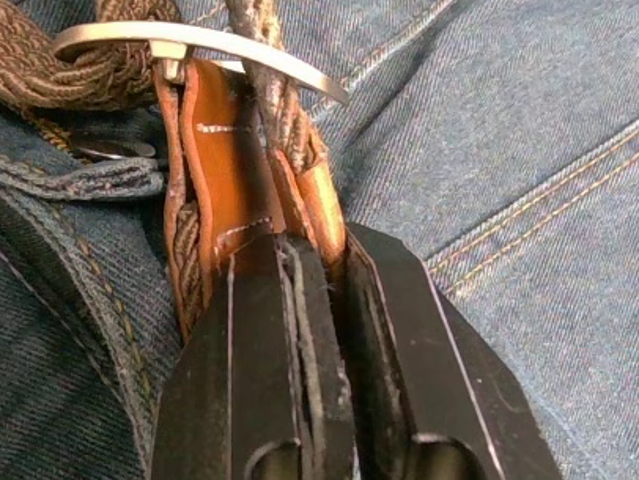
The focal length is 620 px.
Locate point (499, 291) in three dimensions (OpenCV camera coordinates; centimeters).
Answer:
(4.7, 1.4, 16.9)

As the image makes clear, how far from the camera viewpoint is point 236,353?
0.210ft

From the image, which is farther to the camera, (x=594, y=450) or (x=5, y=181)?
(x=594, y=450)

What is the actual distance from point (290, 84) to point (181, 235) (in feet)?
0.090

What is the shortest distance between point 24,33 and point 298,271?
75 millimetres

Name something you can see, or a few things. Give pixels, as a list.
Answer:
- silver buckle (194, 48)

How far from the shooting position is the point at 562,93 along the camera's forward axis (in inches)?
7.75

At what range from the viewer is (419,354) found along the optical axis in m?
0.066

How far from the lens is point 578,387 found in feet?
0.558

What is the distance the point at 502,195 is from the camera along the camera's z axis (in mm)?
179

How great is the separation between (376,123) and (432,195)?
0.080 feet

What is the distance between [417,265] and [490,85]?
125 millimetres

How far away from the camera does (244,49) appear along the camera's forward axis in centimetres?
8.5

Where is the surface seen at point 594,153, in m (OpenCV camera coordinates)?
(0.083, -0.026, 0.193)

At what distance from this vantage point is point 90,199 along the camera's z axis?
10.1 centimetres

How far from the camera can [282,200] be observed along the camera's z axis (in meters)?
0.089

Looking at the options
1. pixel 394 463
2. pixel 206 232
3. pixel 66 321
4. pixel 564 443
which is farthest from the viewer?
pixel 564 443

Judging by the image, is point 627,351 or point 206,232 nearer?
point 206,232
